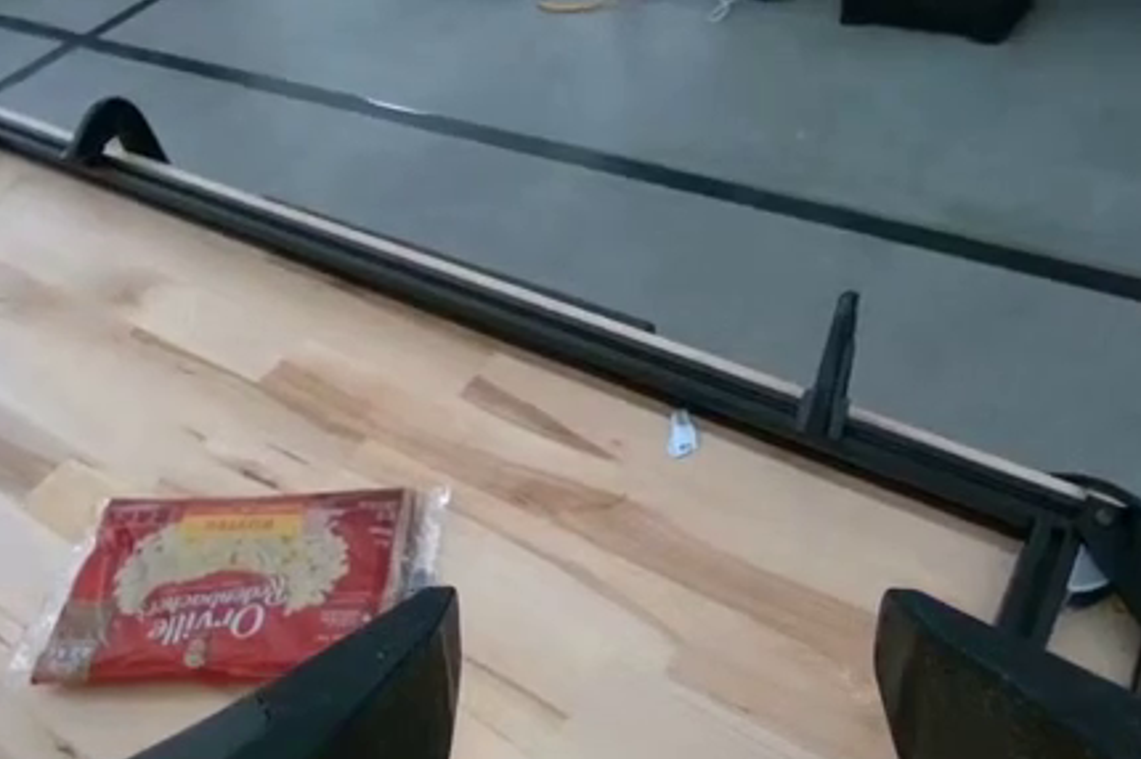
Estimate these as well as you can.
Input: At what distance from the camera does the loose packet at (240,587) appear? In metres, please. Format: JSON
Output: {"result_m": 0.413}
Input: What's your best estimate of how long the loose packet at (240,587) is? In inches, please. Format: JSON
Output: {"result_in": 7.3}
